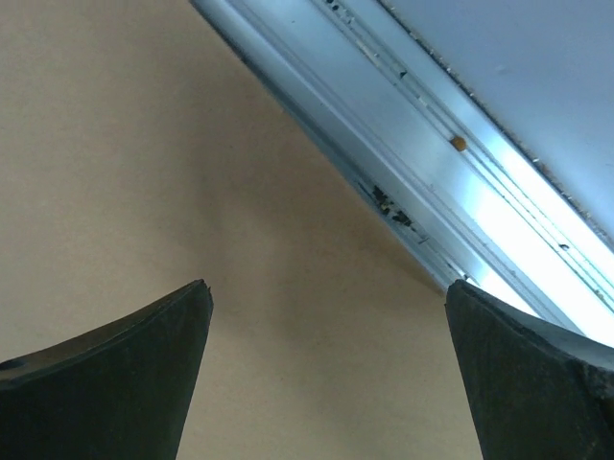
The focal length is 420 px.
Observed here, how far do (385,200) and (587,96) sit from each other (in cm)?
9.1

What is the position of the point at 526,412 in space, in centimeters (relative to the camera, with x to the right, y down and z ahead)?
(4.6, 3.9, 8.4)

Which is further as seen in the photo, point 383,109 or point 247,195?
point 383,109

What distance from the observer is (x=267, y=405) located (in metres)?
0.188

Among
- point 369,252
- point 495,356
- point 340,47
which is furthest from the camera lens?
point 340,47

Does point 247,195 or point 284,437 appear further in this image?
point 284,437

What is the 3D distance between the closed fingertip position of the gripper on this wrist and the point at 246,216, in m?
0.041

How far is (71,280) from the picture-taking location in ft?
0.626

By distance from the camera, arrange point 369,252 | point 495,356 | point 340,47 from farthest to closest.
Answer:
point 340,47, point 369,252, point 495,356

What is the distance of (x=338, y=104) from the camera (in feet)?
0.544

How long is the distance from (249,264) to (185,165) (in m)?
0.045

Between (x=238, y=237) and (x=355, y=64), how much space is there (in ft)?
0.290

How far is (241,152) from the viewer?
15.4 centimetres

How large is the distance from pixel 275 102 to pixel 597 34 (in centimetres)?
12.4

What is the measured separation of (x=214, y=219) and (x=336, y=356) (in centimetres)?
7.5

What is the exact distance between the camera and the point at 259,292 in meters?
0.171

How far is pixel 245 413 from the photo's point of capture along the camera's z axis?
7.58 inches

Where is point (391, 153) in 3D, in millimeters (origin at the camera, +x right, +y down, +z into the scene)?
(36, -32, 173)

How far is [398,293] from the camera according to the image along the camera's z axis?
15.7 centimetres

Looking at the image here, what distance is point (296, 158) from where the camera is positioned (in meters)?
0.150

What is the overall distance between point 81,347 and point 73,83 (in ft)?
0.379

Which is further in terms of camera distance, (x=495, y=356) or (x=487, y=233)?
(x=487, y=233)

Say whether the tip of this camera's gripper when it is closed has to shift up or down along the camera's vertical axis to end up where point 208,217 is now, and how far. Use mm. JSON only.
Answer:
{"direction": "up", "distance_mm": 25}

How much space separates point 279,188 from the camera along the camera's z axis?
15.5cm

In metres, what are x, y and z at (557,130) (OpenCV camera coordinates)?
(0.105, -0.042, 0.168)

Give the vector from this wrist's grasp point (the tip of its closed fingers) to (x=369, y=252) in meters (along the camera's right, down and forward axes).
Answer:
(0.017, -0.012, 0.006)

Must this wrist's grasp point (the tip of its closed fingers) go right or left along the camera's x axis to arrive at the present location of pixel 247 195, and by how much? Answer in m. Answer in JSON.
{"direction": "left", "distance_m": 0.029}
